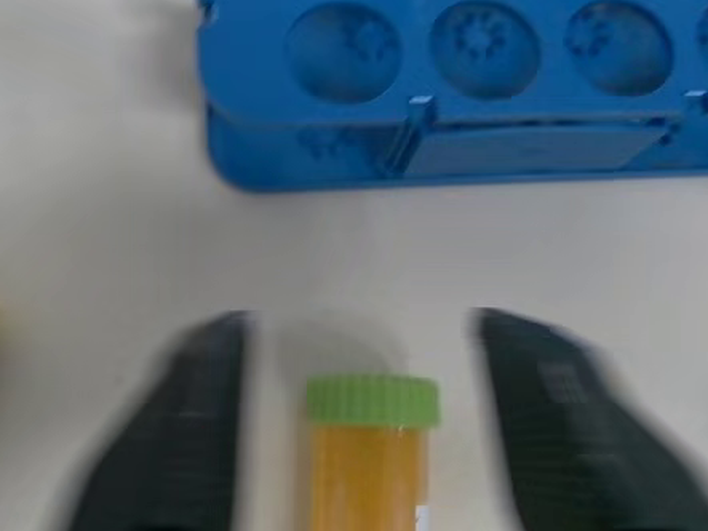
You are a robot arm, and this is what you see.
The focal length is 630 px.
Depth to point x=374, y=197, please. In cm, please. I'd estimate 19.4 cm.
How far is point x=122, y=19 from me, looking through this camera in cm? Around 19.4 cm.
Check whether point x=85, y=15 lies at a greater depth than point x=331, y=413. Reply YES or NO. YES
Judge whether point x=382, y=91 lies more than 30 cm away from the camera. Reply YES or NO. NO
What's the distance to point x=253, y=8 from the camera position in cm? Roughly 15.6 cm.
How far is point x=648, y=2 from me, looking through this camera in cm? Looks like 17.0 cm.
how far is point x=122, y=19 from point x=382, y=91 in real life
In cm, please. Straight line: 9.3 cm.
